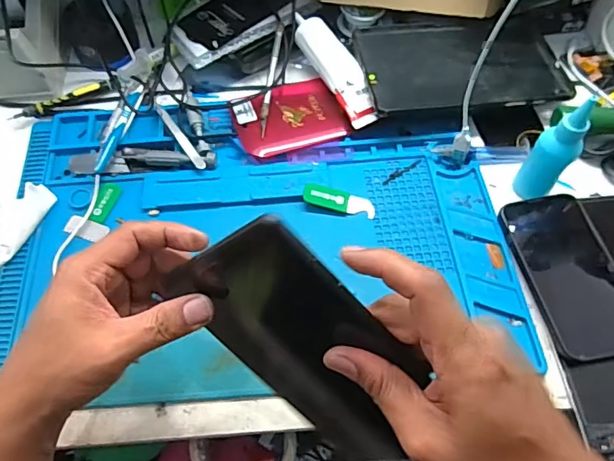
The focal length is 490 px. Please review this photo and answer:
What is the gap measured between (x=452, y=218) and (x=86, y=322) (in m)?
0.345

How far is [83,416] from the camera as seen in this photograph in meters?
0.397

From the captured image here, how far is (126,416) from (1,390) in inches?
5.31

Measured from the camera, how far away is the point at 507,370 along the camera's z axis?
0.831 feet

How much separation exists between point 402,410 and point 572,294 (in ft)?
2.027

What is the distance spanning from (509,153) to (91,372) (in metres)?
0.444

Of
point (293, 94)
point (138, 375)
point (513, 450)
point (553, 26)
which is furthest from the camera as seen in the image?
point (553, 26)

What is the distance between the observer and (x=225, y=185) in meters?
0.500

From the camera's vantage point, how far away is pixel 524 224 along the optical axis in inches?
31.86

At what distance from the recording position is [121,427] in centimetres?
39.6

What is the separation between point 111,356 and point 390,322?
0.531 feet

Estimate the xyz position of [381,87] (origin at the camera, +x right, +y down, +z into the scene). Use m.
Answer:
(0.076, -0.148, 0.517)

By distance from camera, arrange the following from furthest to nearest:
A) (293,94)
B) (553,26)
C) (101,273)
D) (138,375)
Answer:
(553,26)
(293,94)
(138,375)
(101,273)

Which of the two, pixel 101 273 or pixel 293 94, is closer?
pixel 101 273

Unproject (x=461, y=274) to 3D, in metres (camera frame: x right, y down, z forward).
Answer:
(0.137, 0.039, 0.460)

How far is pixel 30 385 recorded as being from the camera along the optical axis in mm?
277

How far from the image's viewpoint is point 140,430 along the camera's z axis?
39.6 cm

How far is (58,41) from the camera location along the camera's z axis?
22.08 inches

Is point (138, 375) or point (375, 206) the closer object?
point (138, 375)

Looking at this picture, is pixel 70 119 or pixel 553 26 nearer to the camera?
pixel 70 119

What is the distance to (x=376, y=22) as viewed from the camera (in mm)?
602

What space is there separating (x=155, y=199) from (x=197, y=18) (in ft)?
0.779

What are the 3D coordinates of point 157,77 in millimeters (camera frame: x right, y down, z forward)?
(-174, -178, 558)
